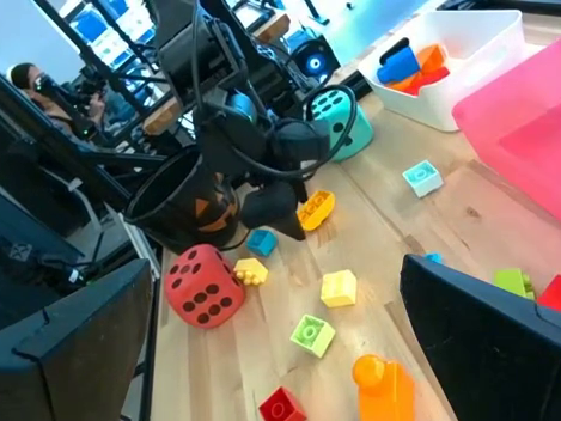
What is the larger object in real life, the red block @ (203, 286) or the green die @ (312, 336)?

red block

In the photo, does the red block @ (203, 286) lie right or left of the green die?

left

